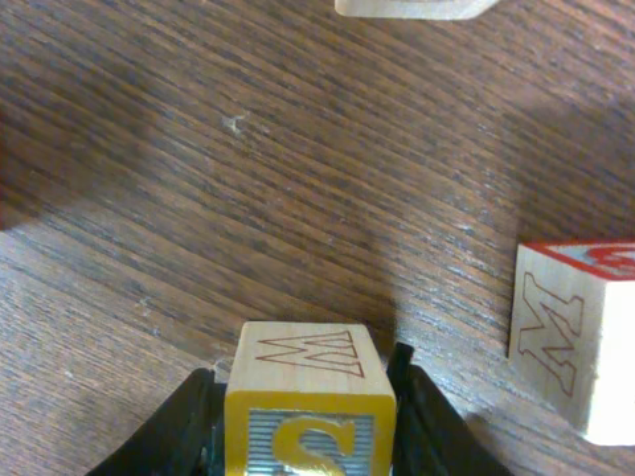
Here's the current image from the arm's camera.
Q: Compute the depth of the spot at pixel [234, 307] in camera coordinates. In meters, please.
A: About 0.101 meters.
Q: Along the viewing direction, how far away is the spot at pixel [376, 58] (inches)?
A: About 3.6 inches.
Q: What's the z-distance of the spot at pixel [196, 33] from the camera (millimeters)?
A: About 88 millimeters.
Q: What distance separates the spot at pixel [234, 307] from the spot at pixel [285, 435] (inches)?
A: About 1.4 inches.
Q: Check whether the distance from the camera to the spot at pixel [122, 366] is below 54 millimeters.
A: No.
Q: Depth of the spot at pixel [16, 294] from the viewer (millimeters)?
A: About 97 millimeters.
